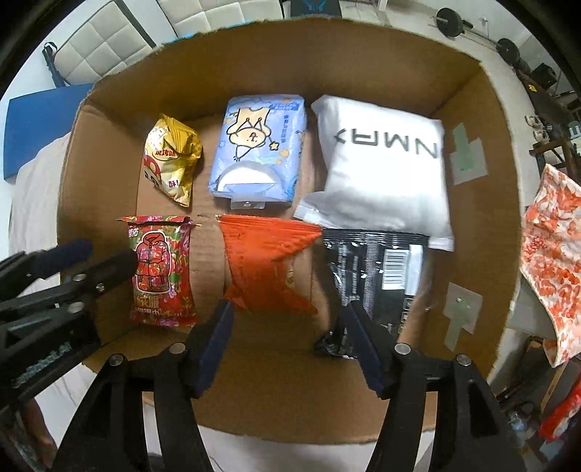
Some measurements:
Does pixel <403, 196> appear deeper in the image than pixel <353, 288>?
No
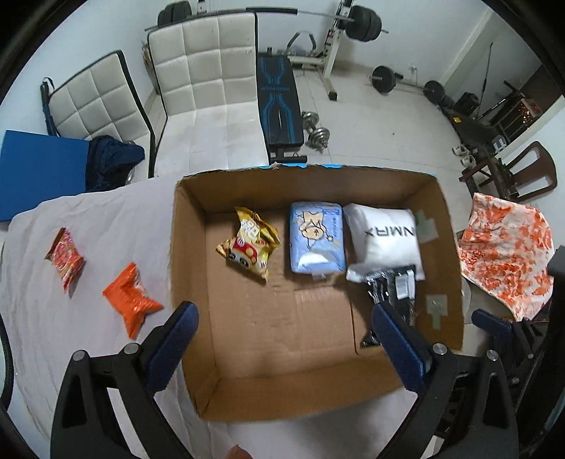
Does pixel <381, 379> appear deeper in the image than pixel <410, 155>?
No
